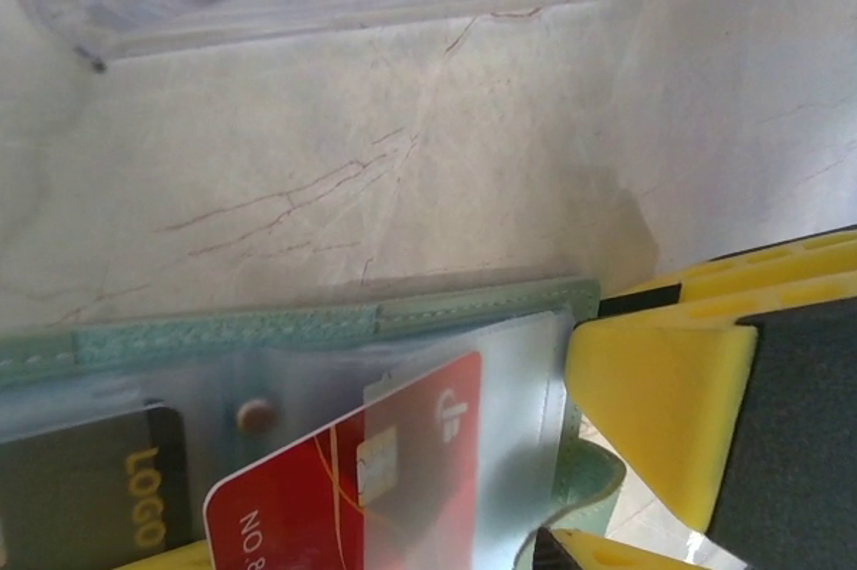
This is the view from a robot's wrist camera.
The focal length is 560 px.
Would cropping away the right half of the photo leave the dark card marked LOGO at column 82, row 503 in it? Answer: yes
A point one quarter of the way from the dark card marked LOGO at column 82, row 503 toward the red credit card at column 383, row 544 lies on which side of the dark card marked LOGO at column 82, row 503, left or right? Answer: right
